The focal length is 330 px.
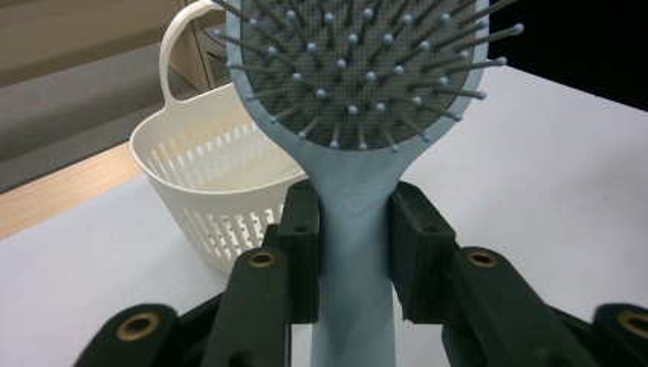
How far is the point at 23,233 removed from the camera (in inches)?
11.04

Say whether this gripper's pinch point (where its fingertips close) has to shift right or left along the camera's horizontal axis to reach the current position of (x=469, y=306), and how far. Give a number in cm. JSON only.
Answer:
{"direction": "right", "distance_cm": 1.8}

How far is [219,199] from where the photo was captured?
168mm

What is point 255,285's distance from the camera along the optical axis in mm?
63

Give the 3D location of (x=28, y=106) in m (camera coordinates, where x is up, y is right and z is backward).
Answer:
(0.412, -1.565, -1.740)

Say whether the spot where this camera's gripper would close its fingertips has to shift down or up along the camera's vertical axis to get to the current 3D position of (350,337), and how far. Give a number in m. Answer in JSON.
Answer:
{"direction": "down", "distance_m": 0.035}

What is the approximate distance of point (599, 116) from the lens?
38.4 centimetres

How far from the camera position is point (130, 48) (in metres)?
1.42

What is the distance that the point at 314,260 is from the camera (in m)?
0.08

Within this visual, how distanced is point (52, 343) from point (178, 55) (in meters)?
1.88

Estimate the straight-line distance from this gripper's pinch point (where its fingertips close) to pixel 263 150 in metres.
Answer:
0.20

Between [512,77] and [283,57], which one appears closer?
[283,57]

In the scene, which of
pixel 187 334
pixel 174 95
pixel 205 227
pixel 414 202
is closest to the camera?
pixel 187 334

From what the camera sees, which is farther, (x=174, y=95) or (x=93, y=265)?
(x=174, y=95)

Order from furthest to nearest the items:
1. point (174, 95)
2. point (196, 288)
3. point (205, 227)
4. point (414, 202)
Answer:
point (174, 95)
point (196, 288)
point (205, 227)
point (414, 202)

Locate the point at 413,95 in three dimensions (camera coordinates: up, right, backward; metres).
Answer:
(0.022, 0.022, -0.083)

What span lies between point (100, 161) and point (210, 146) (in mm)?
210

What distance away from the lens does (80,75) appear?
1.97 metres

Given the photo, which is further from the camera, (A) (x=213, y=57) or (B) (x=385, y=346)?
(A) (x=213, y=57)

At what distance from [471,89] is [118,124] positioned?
187.1 cm

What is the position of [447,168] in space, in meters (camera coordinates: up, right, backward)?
(0.015, 0.123, -0.332)

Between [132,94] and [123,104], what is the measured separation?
0.11 m

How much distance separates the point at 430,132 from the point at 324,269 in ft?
0.16

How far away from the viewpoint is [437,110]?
7.9cm

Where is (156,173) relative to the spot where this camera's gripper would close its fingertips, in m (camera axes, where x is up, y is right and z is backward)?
(0.015, -0.123, -0.110)

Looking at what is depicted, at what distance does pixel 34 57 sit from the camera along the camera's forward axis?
1227mm

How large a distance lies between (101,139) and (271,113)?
1779mm
